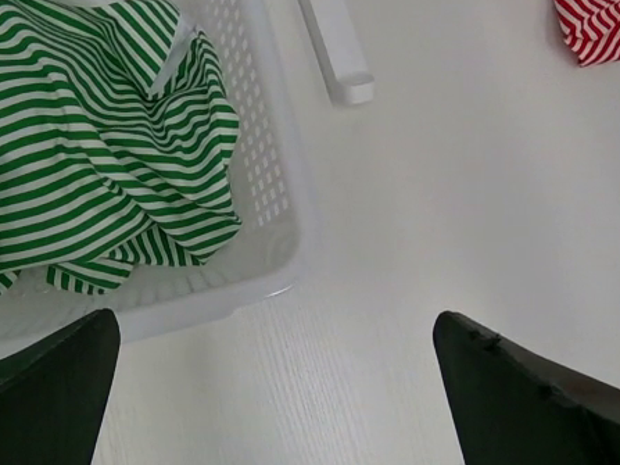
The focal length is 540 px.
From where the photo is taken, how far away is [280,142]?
0.321m

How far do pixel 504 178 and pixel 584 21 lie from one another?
15.7cm

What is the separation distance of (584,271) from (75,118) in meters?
0.411

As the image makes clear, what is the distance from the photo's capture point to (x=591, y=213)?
0.477m

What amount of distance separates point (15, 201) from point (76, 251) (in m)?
0.044

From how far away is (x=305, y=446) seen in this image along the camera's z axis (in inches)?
15.22

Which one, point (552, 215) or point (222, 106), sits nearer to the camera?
point (222, 106)

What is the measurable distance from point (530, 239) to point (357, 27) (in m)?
0.229

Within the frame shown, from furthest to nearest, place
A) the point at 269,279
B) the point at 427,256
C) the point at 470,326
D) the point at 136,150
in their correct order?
the point at 427,256 > the point at 136,150 > the point at 269,279 > the point at 470,326

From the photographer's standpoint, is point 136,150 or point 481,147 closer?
point 136,150

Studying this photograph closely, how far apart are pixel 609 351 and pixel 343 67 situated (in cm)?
32.2

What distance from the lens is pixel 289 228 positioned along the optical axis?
322mm

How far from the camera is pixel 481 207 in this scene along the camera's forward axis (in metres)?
0.454

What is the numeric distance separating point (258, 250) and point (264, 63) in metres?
0.115

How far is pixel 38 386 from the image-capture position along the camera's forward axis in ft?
0.314

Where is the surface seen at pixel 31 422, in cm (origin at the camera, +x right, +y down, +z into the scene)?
(-5.0, 3.4, 9.3)

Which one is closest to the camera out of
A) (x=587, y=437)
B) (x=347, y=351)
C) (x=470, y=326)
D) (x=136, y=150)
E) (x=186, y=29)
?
(x=587, y=437)

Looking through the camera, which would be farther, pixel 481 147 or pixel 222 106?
pixel 481 147

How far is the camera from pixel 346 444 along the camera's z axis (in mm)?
393

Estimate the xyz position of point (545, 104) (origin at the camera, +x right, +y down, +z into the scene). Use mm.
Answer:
(208, -112, 487)

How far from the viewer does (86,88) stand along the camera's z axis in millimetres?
327

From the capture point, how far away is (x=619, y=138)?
498 mm

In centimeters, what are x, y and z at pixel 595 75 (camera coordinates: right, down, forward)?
(26.0, -14.3, 50.5)
